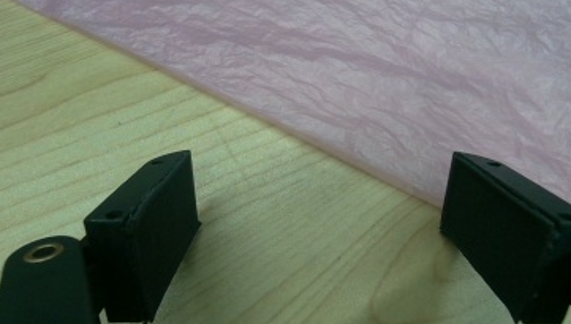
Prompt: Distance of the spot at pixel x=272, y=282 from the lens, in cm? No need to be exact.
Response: About 10 cm

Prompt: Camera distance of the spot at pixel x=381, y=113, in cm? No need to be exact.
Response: About 12 cm

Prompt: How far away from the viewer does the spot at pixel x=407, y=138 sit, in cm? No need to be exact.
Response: About 12 cm

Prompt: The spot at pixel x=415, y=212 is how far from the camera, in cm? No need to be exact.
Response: About 10 cm

